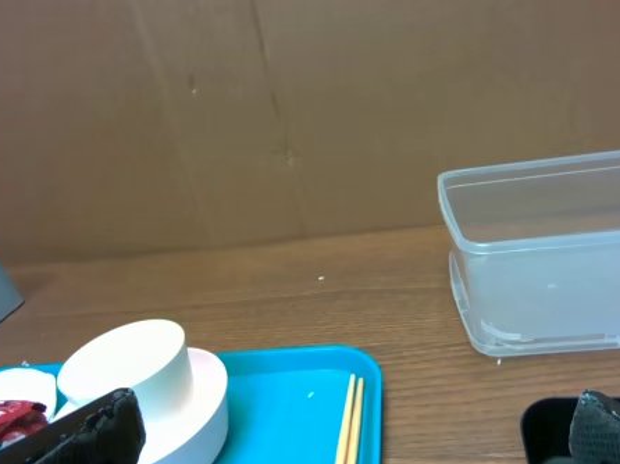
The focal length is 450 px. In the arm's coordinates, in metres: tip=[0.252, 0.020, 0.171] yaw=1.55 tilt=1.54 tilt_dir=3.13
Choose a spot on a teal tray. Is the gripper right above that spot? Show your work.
Teal tray: at (285, 395)
Spot straight below the gripper: below the image
Error right in the image: about -0.085 m
Error up in the image: about 0.202 m
Image right, in the arm's axes = (cos(yaw), sin(yaw)) = (cos(1.55), sin(1.55)) = (0.021, 1.000)
Image up, in the arm's axes = (-sin(yaw), cos(yaw)) = (-1.000, 0.021)
Move = error right * image right + error up * image up = -0.085 * (0.021, 1.000) + 0.202 * (-1.000, 0.021) = (-0.204, -0.081) m
Goal = tip + move = (0.252, 0.020) + (-0.204, -0.081) = (0.048, -0.061) m
Distance to move = sqrt((-0.204)^2 + (-0.081)^2) = 0.219 m
Lined up (within 0.02 m)? 0.219 >= 0.02, so no
